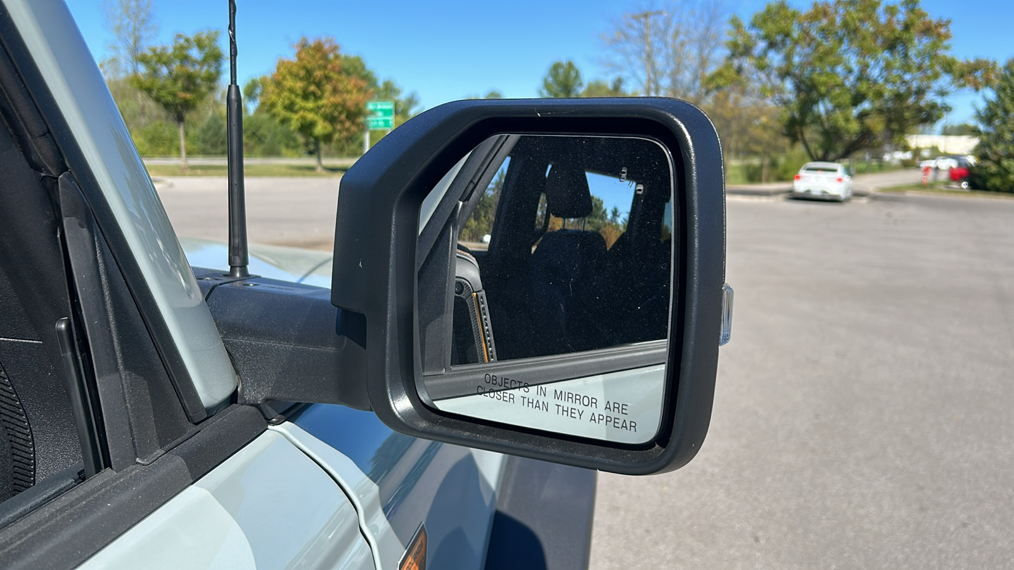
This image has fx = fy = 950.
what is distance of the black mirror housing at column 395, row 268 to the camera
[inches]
The depth is 23.5 inches.

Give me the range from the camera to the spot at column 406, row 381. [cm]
The depth is 63.0 centimetres.

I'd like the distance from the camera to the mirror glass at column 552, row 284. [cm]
Close to 61.9 centimetres.

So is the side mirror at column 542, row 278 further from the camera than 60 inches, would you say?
no

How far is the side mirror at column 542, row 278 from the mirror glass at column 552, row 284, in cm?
~0.8 centimetres

